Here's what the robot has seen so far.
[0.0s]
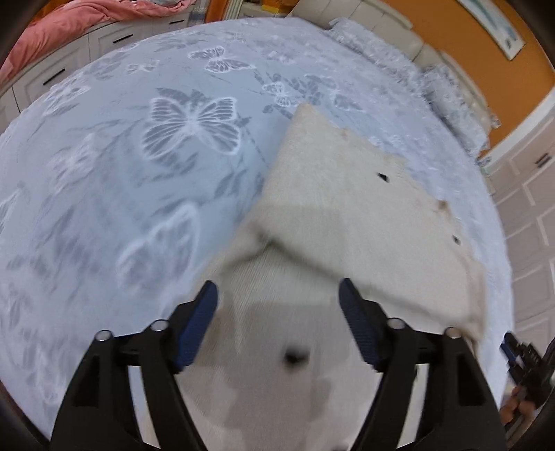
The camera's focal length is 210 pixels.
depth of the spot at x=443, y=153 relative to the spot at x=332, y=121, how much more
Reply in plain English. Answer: The depth gap between the spot at x=332, y=121 and the farther spot at x=443, y=153 is 0.252 meters.
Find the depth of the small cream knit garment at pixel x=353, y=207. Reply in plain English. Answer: The scene depth at the small cream knit garment at pixel x=353, y=207 is 0.215 meters.
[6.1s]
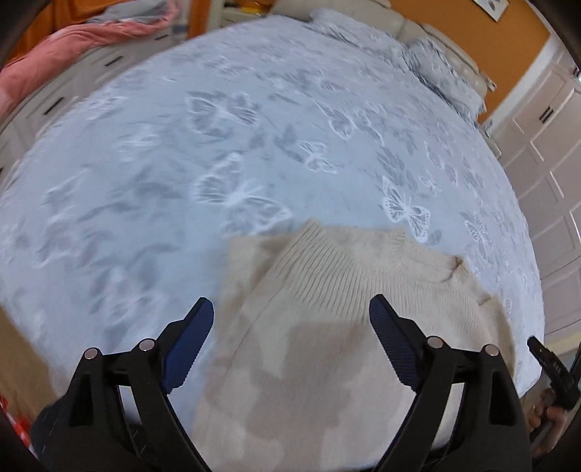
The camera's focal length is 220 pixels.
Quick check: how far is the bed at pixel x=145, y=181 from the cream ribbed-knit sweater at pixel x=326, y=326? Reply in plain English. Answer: A string stretched from the bed at pixel x=145, y=181 to the cream ribbed-knit sweater at pixel x=326, y=326 would measure 0.249 meters.
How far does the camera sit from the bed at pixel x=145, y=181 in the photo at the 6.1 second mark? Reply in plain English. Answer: Measured from the camera, the bed at pixel x=145, y=181 in the photo at the 6.1 second mark is 0.217 meters away.
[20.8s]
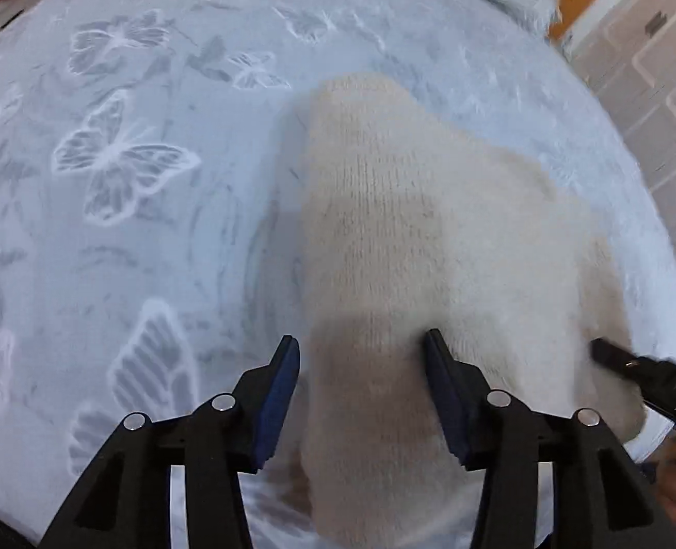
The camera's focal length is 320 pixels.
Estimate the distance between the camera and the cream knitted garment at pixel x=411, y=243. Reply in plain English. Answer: The cream knitted garment at pixel x=411, y=243 sits 0.133 meters from the camera.
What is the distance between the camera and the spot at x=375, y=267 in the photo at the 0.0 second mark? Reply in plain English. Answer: In camera coordinates, the spot at x=375, y=267 in the photo at the 0.0 second mark has a depth of 0.194 meters.
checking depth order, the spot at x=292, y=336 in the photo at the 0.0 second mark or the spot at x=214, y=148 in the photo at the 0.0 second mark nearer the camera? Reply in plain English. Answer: For the spot at x=292, y=336 in the photo at the 0.0 second mark versus the spot at x=214, y=148 in the photo at the 0.0 second mark, closer to the camera is the spot at x=292, y=336 in the photo at the 0.0 second mark.
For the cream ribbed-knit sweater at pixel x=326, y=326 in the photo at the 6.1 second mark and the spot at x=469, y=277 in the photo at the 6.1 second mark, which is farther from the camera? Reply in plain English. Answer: Of the two, the cream ribbed-knit sweater at pixel x=326, y=326 in the photo at the 6.1 second mark and the spot at x=469, y=277 in the photo at the 6.1 second mark, the farther is the spot at x=469, y=277 in the photo at the 6.1 second mark.
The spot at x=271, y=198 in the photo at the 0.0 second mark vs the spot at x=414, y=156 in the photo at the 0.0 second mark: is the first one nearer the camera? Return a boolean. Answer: true
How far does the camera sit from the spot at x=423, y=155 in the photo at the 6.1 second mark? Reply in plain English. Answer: The z-distance from the camera to the spot at x=423, y=155 in the photo at the 6.1 second mark is 0.444 meters.
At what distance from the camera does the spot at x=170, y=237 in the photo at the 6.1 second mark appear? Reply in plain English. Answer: The spot at x=170, y=237 in the photo at the 6.1 second mark sits 0.202 meters from the camera.
